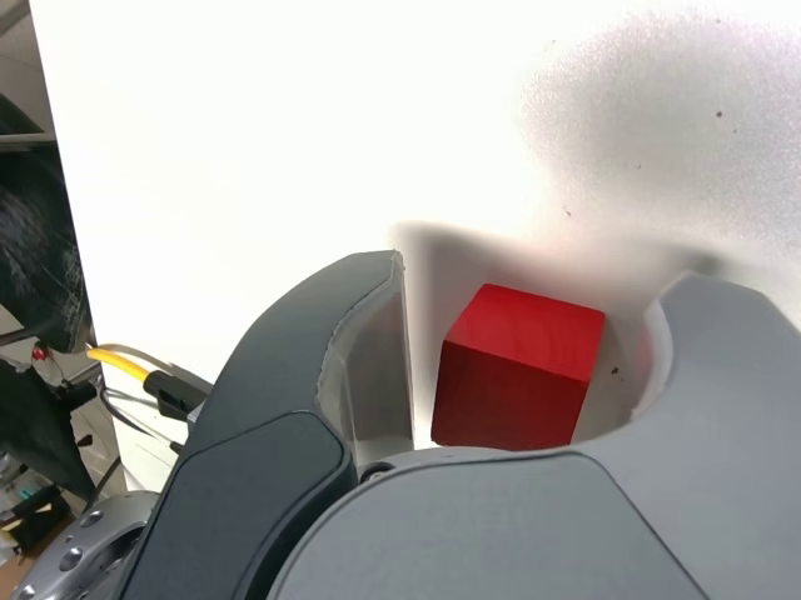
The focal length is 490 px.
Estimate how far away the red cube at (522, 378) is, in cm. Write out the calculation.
Physical span: about 3.9 cm
Edge pixels: (441, 358), (584, 393)
Span in pixels = sqrt((584 - 441)^2 + (393 - 358)^2) = 147 px
Distance = focal length * physical span / span in pixels = 490 * 3.9 / 147 = 13.0 cm
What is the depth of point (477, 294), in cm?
15.9
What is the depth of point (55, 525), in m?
2.850
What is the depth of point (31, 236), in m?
0.861
